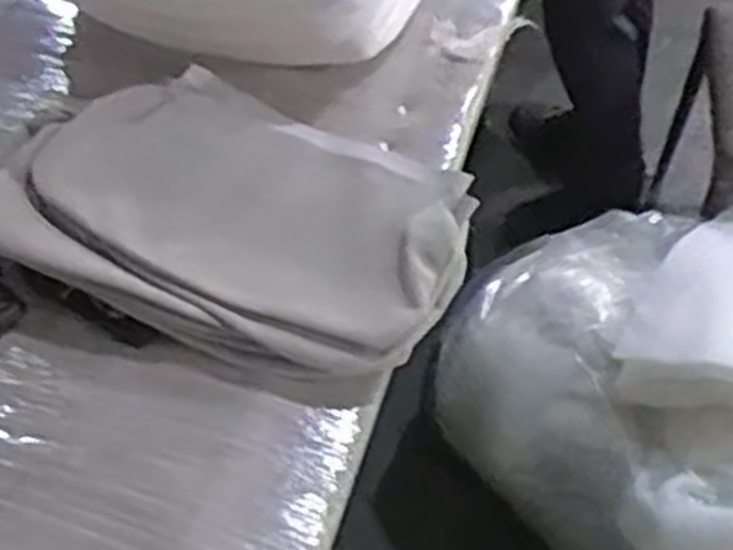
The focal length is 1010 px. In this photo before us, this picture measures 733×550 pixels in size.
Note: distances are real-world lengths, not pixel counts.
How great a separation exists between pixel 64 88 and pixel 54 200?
0.937ft

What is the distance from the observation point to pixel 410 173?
1.02 m

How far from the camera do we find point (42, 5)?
126.7 cm

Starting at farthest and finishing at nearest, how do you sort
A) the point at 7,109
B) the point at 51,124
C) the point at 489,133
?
1. the point at 489,133
2. the point at 7,109
3. the point at 51,124

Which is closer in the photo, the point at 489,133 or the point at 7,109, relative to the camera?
the point at 7,109

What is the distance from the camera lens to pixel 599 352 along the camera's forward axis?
143.1cm

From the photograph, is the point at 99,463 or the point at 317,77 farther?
the point at 317,77

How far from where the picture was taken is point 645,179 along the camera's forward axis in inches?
82.54

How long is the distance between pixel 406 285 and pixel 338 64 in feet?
1.19

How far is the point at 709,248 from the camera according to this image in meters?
1.53

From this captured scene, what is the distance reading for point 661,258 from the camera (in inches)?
62.10

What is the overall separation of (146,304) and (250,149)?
0.21m

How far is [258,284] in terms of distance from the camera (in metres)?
0.98

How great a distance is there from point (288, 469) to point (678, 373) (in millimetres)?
671

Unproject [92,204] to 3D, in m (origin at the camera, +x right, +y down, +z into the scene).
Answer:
(-0.271, -0.070, 0.994)

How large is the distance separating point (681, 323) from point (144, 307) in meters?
0.81

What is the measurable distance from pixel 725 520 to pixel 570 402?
0.25m

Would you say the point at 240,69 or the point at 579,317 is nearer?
the point at 240,69

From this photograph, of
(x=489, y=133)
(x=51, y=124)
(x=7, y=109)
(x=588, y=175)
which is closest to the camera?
(x=51, y=124)

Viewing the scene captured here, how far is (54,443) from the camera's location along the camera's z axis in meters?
0.87

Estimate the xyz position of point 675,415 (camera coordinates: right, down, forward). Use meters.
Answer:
(0.429, 0.195, 1.409)

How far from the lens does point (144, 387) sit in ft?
3.01

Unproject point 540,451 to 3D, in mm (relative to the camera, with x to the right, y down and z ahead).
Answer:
(252, 256, 1469)
